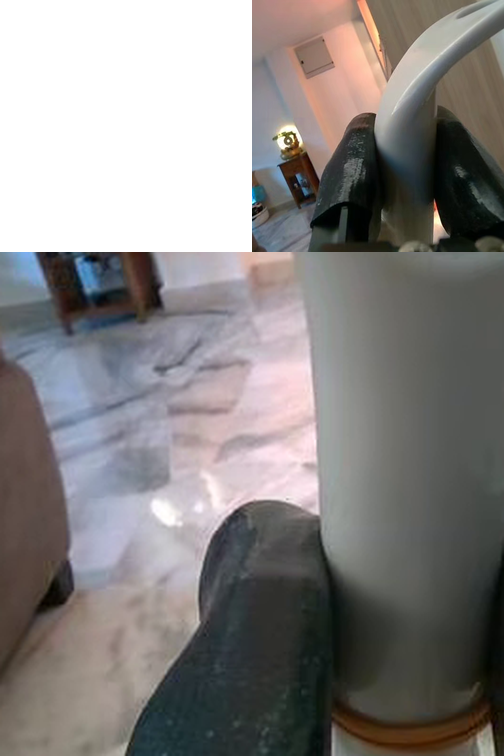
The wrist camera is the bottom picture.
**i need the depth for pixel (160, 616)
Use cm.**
roughly 130.1 centimeters

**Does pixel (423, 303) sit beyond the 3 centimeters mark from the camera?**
yes

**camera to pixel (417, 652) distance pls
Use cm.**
roughly 8.2 centimeters

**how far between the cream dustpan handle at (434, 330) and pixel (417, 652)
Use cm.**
roughly 3.7 centimeters

